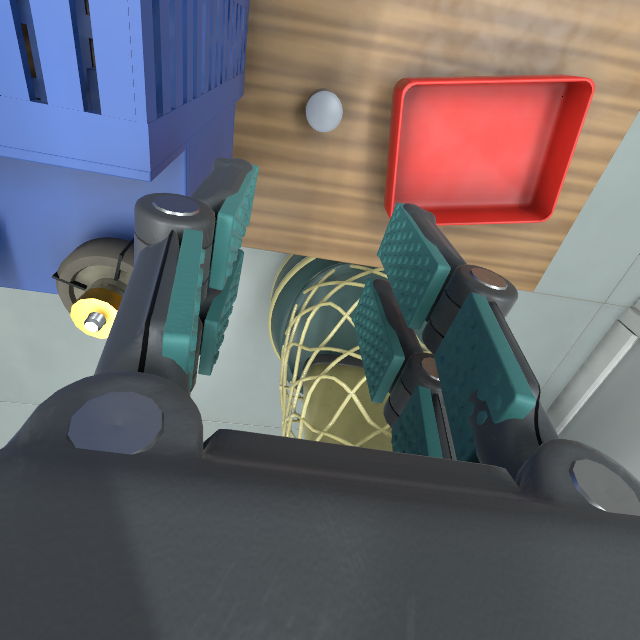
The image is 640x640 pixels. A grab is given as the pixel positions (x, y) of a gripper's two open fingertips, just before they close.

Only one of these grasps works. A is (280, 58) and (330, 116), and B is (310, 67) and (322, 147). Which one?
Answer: B

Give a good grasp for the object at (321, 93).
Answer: [[296, 119], [350, 97]]

